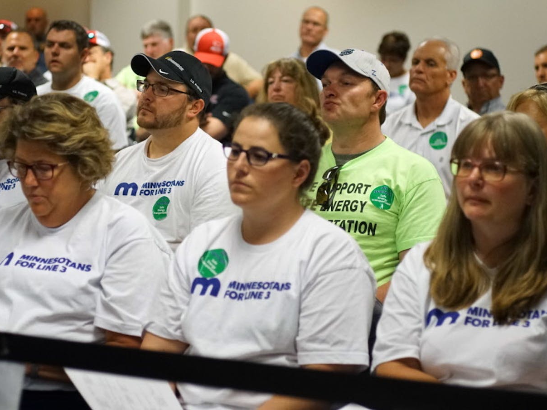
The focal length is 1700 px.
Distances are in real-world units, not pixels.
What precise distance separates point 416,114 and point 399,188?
3763mm

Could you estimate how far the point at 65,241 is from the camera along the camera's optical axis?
4736mm

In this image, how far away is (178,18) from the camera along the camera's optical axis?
54.6 feet

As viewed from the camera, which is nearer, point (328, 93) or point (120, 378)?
point (120, 378)

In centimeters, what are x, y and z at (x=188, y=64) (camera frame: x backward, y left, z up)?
(-666, 33, 55)

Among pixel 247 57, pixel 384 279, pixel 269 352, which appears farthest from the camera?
pixel 247 57

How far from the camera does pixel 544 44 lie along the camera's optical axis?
13.4 meters

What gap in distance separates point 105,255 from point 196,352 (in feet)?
1.90

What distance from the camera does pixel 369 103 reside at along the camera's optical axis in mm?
6195

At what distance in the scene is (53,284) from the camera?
15.1 feet

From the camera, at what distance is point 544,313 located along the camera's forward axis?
3.78 metres

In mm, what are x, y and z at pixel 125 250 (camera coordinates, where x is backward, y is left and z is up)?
(-4637, 404, -125)

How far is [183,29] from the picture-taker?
54.6 ft

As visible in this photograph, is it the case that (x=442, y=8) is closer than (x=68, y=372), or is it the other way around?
(x=68, y=372)

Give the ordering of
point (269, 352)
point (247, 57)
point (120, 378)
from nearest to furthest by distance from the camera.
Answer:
point (120, 378), point (269, 352), point (247, 57)

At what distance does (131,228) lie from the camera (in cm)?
470

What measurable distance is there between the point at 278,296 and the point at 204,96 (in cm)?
276

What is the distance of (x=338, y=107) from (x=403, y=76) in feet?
25.2

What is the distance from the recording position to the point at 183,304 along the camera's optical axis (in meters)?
4.35

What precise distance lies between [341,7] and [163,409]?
38.7 ft

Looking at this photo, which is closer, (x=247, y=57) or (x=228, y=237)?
(x=228, y=237)

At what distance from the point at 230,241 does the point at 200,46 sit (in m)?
7.39

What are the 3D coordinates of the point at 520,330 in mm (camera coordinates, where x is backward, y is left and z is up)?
(-3768, -547, -279)
